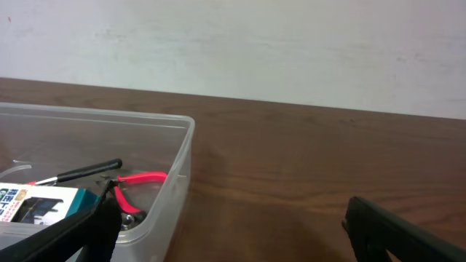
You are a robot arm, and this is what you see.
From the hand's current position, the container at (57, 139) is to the left.
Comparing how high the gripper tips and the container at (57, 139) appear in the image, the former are lower.
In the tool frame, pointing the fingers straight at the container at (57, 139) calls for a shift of 10.4 in left and 3.5 in down.
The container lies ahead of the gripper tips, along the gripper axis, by 9.5 in.
